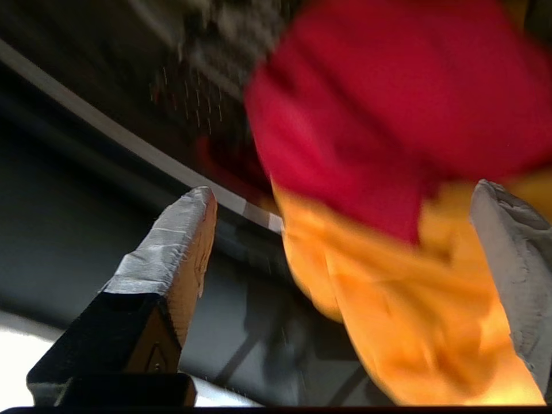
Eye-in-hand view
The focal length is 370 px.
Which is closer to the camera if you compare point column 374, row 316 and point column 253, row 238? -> point column 374, row 316
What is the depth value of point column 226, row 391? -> about 18.4 centimeters
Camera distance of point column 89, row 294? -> about 16.8 centimeters
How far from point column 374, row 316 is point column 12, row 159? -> about 17.0 centimeters
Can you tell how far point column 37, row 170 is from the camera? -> about 16.8 centimeters
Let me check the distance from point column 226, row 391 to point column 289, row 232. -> about 8.5 centimeters
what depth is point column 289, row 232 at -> about 19.1 centimeters
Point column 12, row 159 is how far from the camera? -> about 16.3 centimeters
